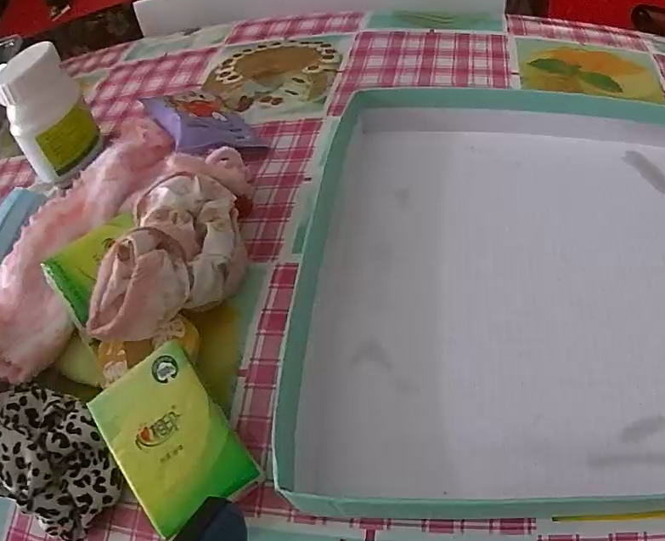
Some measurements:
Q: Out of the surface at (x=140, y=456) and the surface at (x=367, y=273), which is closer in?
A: The surface at (x=140, y=456).
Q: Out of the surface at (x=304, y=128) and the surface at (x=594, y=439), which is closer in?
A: The surface at (x=594, y=439).
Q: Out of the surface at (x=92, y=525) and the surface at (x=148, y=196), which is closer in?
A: The surface at (x=92, y=525).
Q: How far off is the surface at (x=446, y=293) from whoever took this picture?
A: 9.1 inches.
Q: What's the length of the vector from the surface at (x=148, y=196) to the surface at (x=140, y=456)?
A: 4.9 inches.
